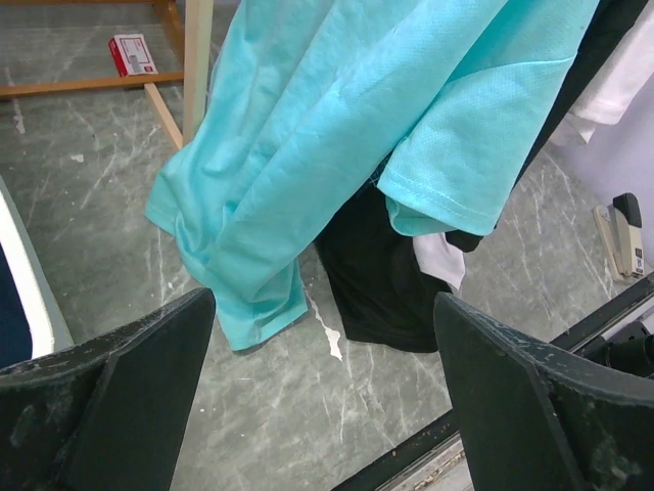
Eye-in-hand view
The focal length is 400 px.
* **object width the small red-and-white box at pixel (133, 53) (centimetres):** 4
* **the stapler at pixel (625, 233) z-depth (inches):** 25
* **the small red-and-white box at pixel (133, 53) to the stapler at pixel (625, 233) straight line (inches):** 31
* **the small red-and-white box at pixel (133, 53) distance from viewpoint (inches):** 20
